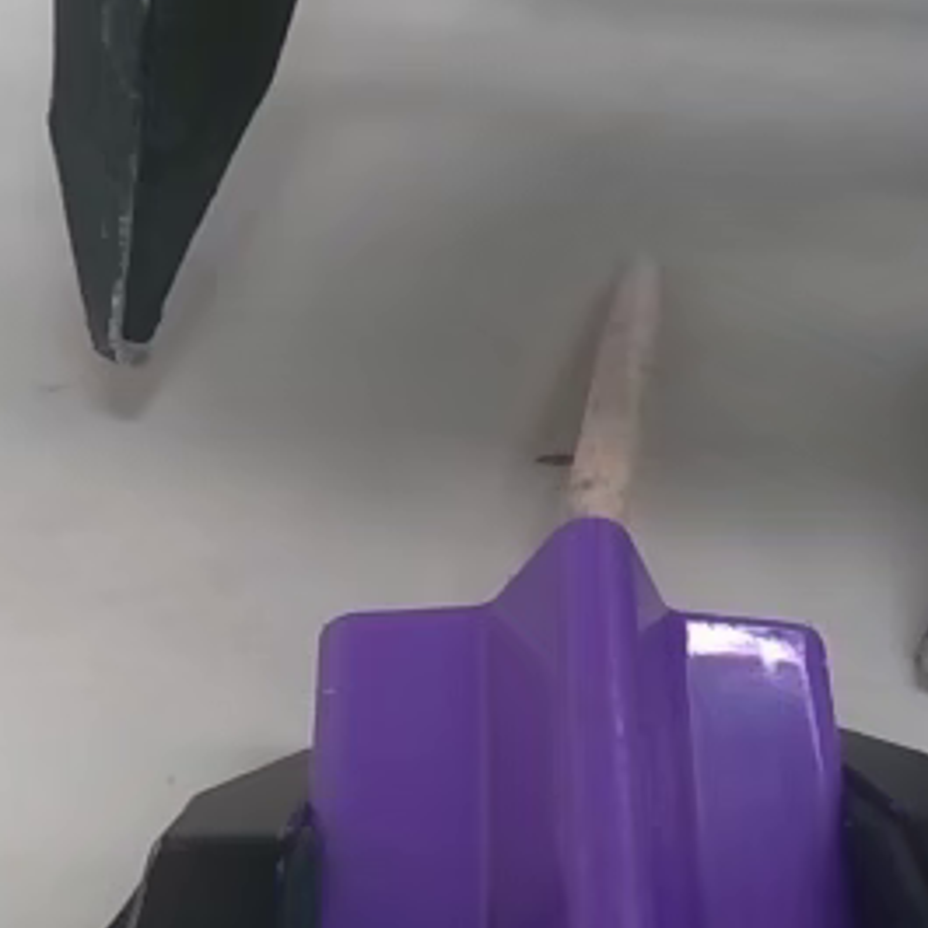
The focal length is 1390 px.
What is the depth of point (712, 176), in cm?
13.7
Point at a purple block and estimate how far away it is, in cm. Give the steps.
Pixel: (576, 782)
Edges: (320, 840), (839, 831)
Size in the image = √((839 - 320)² + (840 - 831)²) = 519 px
Physical size ≈ 3.0 cm
Depth = focal length · physical size / size in the image = 1390 · 3.0 / 519 = 8.0 cm
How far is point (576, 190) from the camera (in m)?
0.14
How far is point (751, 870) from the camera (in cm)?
7.7
